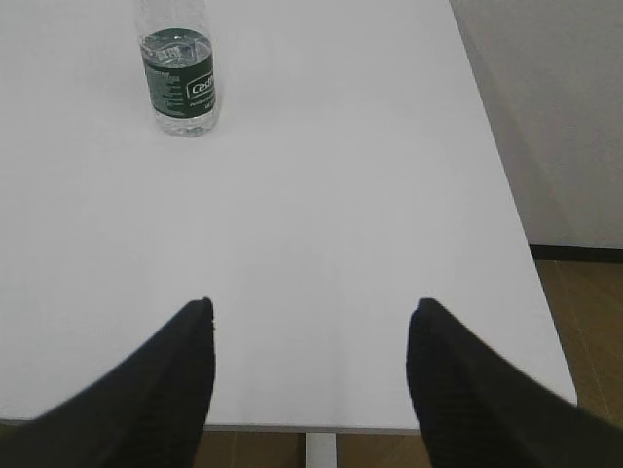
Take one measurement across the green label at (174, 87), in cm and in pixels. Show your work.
Real size ~ 5.6 cm
Edge pixels: (149, 89), (213, 84)
Apparent size = sqrt((213 - 149)**2 + (89 - 84)**2) = 64 px
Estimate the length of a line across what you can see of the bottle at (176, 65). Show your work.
Real size ~ 5.8 cm
Edge pixels: (145, 71), (212, 60)
Apparent size = sqrt((212 - 145)**2 + (71 - 60)**2) = 68 px
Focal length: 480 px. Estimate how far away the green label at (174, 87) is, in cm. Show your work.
Distance from the camera = focal length * real size / apparent size = 480 * 5.6 / 64 = 42.0 cm
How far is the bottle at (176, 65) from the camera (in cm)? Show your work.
Distance from the camera = focal length * real size / apparent size = 480 * 5.8 / 68 = 40.9 cm
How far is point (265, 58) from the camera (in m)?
0.54
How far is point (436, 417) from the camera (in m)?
0.10
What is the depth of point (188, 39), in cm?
39.2
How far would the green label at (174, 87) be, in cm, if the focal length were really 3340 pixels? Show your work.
Distance from the camera = focal length * real size / apparent size = 3340 * 5.6 / 64 = 292.2 cm
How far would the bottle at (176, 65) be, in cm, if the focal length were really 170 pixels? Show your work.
Distance from the camera = focal length * real size / apparent size = 170 * 5.8 / 68 = 14.5 cm
